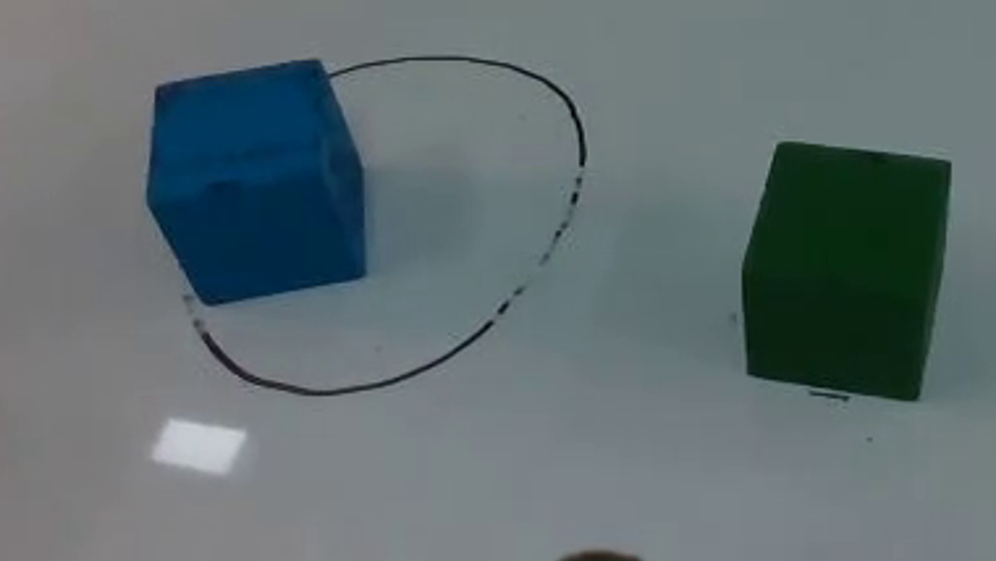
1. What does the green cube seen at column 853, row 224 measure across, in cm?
Probably around 4.9 centimeters.
